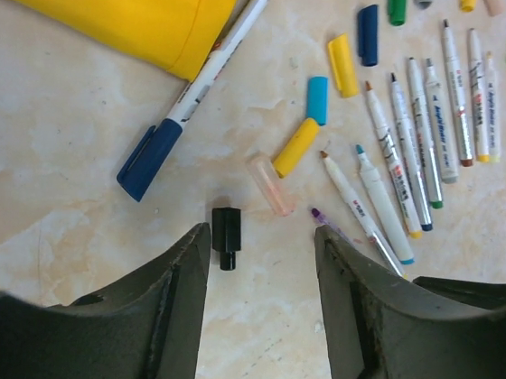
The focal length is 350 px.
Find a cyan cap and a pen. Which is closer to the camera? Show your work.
Cyan cap: at (316, 102), depth: about 22.4 cm
Pen: at (453, 64), depth: about 31.3 cm
Depths: 22.4 < 31.3
Closer: cyan cap
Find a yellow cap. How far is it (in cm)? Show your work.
Position in the image: (339, 48)
Opposite edges: (337, 38), (349, 97)
Apparent size = sqrt((349 - 337)^2 + (97 - 38)^2) = 60 px
Real size: about 3.9 cm
Depth = focal length * real size / apparent size = 350 * 3.9 / 60 = 22.8 cm
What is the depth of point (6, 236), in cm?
14.4
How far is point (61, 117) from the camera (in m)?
0.15
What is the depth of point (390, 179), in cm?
28.0
